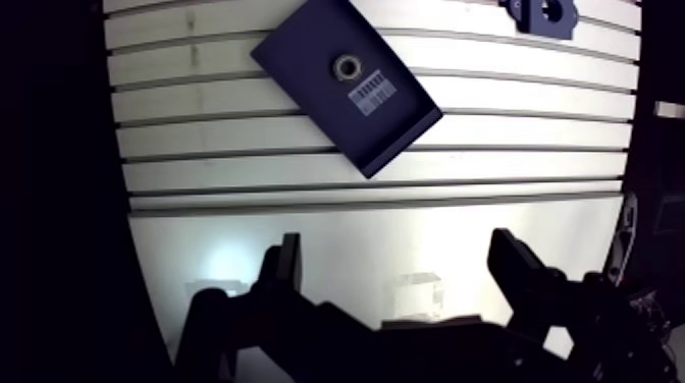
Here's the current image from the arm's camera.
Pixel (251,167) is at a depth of 19.7 inches.
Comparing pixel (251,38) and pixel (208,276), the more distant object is pixel (208,276).
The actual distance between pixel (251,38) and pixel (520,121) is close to 14.8 inches.
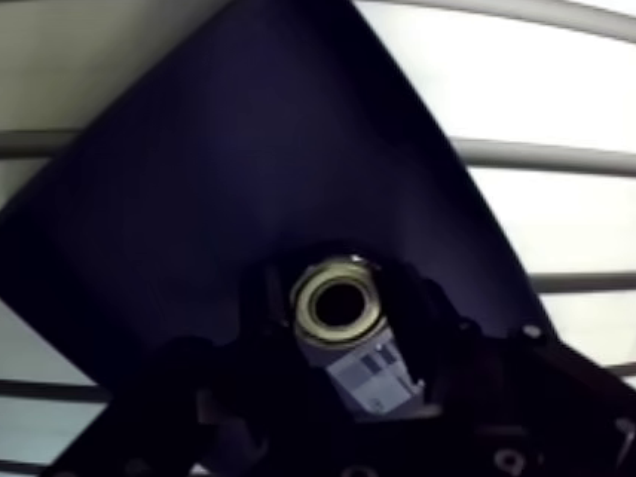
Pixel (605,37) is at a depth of 6.7 inches.
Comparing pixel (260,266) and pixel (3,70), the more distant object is pixel (260,266).
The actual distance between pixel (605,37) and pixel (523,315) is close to 4.1 inches.
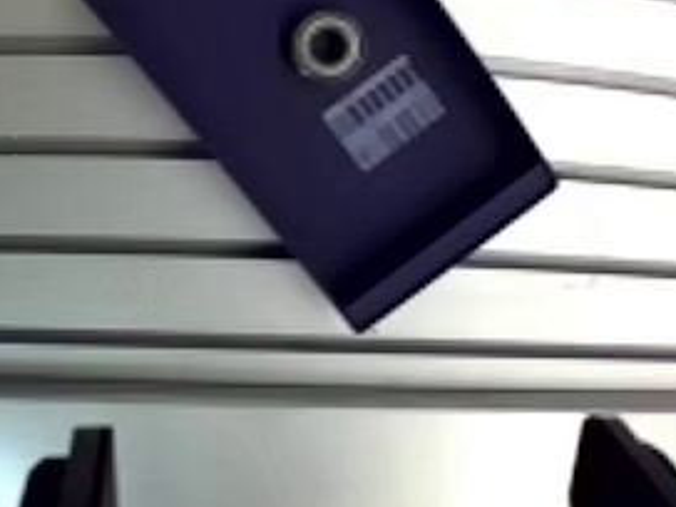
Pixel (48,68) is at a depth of 17.2 inches.
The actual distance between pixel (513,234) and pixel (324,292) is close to 4.4 inches.
